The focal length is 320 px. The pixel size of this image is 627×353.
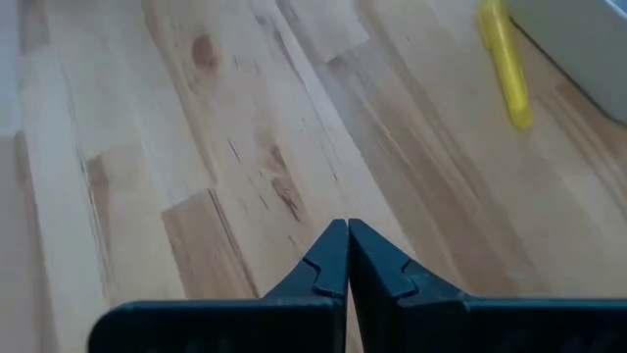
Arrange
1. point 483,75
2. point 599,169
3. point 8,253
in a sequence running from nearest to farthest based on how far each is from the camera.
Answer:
point 599,169
point 483,75
point 8,253

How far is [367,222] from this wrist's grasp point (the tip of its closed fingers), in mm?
76

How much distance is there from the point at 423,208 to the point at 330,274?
0.412 ft

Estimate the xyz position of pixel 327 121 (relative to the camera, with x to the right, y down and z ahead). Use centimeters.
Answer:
(0.5, -3.6, 20.4)

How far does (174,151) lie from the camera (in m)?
0.218

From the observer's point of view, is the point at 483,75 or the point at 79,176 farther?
the point at 79,176

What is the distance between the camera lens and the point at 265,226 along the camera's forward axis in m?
0.193

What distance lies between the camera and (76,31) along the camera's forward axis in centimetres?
26.7

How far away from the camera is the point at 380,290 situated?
0.066m

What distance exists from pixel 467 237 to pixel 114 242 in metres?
0.220

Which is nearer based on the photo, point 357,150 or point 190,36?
point 357,150

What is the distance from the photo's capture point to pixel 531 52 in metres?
0.191

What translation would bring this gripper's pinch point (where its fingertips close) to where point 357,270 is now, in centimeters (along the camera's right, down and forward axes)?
(-0.1, 0.7, -2.4)

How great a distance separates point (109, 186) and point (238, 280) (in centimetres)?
11.8

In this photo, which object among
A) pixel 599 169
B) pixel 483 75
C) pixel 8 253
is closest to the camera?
pixel 599 169

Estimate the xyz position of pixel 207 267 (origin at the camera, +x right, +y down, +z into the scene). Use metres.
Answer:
(-0.069, 0.055, 0.193)

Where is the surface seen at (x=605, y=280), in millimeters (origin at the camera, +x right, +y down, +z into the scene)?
(141, 52, 156)

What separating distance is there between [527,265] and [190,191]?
20.1 cm

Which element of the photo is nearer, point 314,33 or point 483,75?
point 483,75

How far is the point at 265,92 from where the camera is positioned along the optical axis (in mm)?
218

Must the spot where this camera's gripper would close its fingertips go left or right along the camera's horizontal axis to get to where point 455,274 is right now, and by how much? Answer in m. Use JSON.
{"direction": "right", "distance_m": 0.061}

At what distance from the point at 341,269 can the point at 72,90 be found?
285mm

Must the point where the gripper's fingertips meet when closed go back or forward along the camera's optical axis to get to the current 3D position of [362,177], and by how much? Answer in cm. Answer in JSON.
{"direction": "forward", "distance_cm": 8.1}

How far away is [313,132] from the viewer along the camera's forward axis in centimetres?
20.4

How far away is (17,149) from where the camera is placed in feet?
0.801

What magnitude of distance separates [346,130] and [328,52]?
6.0 centimetres

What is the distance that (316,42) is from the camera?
22.1cm
